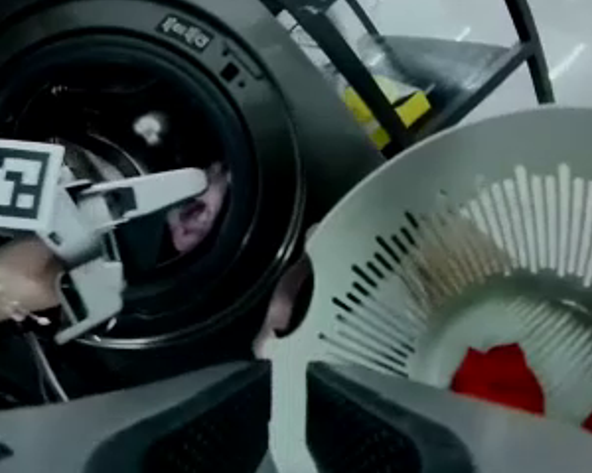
Input: Give the pixel coordinates of the basket.
Output: (539, 135)
